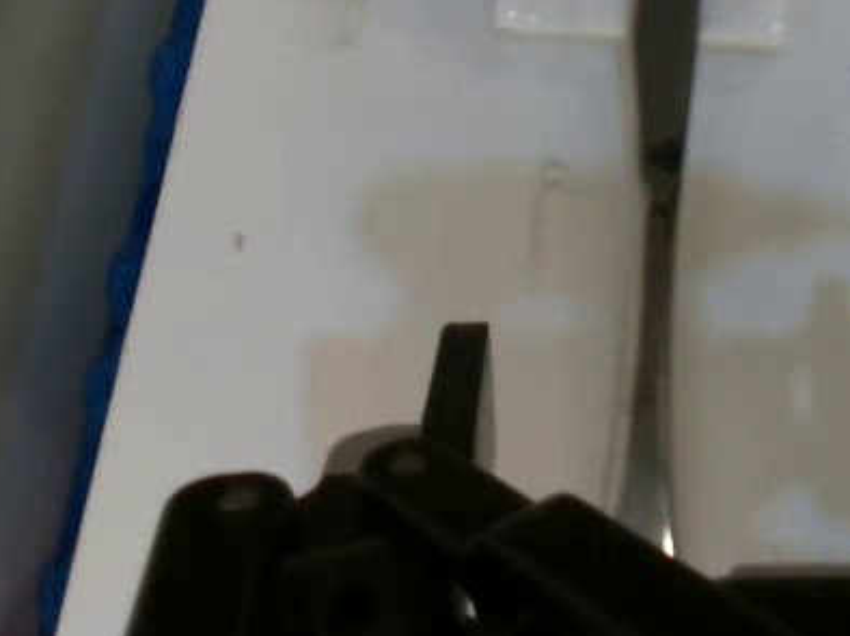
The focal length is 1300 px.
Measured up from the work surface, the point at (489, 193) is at 0 mm.
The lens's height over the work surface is 330 mm.
